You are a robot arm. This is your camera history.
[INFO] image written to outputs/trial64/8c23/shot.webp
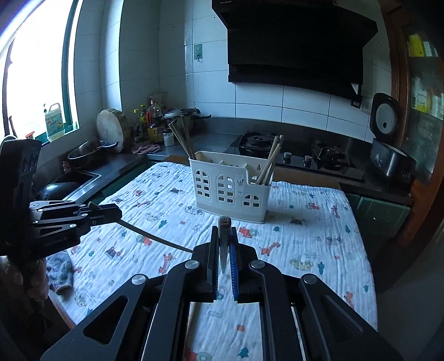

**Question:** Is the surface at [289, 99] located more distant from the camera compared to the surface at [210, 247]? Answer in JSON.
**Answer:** {"estimate": true}

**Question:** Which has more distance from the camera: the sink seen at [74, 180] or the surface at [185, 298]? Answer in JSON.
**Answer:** {"estimate": "sink seen at [74, 180]"}

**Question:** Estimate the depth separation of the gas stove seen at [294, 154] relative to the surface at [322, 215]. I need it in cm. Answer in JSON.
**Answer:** {"estimate_cm": 42.4}

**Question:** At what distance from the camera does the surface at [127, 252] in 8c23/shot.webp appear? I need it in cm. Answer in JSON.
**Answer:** {"estimate_cm": 32.2}

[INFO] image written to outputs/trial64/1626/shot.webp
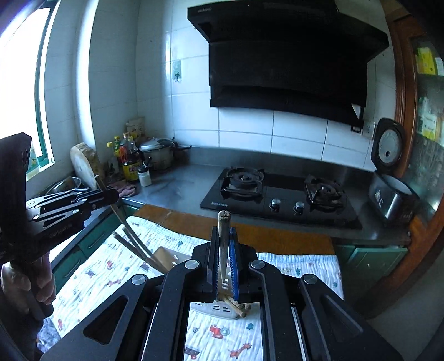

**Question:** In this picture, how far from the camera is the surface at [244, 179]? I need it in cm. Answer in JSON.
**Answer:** {"estimate_cm": 84.5}

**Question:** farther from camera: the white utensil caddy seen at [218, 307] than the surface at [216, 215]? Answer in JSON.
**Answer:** {"estimate": false}

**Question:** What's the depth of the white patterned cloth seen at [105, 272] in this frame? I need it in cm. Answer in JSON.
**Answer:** {"estimate_cm": 38.9}

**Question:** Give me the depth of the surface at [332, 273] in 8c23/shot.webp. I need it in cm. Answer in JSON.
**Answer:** {"estimate_cm": 25.9}

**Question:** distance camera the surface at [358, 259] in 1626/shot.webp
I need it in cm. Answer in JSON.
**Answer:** {"estimate_cm": 51.4}

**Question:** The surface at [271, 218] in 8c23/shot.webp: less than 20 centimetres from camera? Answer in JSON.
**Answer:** {"estimate": false}

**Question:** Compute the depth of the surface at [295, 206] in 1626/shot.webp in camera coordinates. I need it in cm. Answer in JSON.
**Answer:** {"estimate_cm": 68.5}

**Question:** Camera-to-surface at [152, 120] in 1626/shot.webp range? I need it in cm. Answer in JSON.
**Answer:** {"estimate_cm": 110.9}

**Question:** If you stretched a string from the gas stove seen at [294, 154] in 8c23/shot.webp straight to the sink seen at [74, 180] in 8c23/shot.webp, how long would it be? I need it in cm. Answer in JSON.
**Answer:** {"estimate_cm": 121.0}

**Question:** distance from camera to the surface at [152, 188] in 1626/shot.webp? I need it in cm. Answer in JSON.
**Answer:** {"estimate_cm": 85.9}

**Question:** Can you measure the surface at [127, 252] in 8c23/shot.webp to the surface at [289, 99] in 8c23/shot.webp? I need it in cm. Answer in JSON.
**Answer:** {"estimate_cm": 117.0}

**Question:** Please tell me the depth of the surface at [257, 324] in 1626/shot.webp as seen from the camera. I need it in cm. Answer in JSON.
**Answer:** {"estimate_cm": 29.0}

